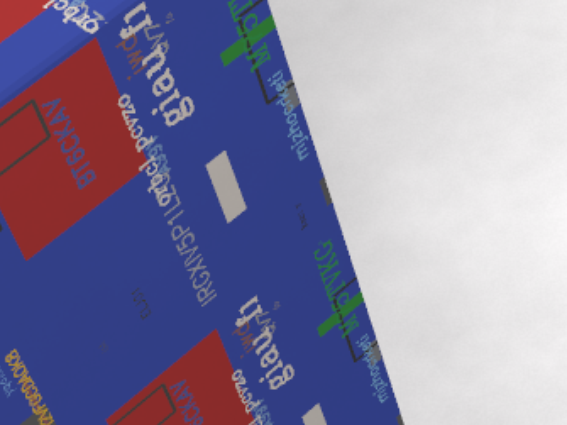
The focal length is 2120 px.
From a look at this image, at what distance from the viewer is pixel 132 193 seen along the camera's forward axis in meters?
0.35

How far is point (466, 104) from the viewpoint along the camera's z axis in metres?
0.72

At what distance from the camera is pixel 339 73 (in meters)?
0.74

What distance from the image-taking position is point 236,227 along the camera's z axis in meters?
0.37

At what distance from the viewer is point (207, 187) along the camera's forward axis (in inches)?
14.04
